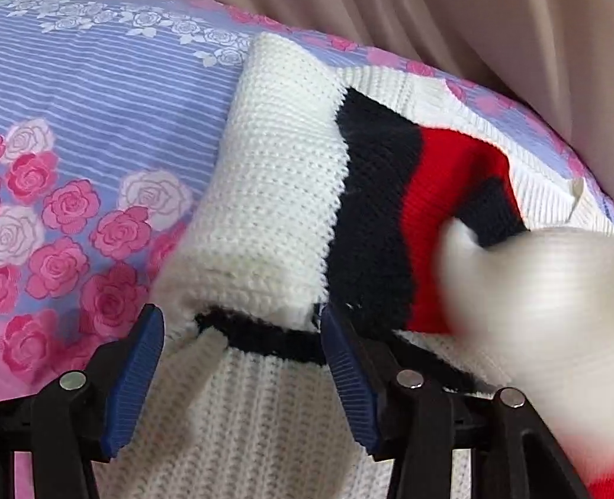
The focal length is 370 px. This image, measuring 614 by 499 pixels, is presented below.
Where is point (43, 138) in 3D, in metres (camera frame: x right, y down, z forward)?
(-0.141, -0.059, 0.153)

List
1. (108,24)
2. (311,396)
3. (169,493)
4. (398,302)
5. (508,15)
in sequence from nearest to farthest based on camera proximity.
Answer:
(169,493), (311,396), (398,302), (108,24), (508,15)

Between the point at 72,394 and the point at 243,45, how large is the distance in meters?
0.237

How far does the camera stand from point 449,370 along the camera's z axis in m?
0.140

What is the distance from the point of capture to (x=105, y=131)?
0.166m

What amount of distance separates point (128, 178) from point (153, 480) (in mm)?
136

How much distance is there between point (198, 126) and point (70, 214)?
8.4 cm

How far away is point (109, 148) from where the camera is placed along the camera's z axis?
16.3 centimetres

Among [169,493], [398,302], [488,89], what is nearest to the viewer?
[169,493]

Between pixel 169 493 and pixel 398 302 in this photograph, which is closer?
pixel 169 493

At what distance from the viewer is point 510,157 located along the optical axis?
242mm

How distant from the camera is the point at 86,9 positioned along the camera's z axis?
203 millimetres

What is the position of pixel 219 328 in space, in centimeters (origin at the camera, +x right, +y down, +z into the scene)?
(-3.1, 2.9, 12.8)

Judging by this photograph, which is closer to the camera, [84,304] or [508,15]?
[84,304]

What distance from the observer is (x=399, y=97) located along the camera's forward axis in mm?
226

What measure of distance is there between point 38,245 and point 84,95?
99mm

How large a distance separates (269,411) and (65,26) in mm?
287

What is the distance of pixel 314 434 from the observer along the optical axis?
11.6 cm

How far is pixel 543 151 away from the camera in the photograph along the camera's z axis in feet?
0.918

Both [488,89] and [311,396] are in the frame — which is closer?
[311,396]

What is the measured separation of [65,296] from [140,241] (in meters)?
0.042

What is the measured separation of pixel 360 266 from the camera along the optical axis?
146mm

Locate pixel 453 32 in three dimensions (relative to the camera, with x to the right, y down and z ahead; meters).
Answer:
(0.163, -0.215, 0.307)
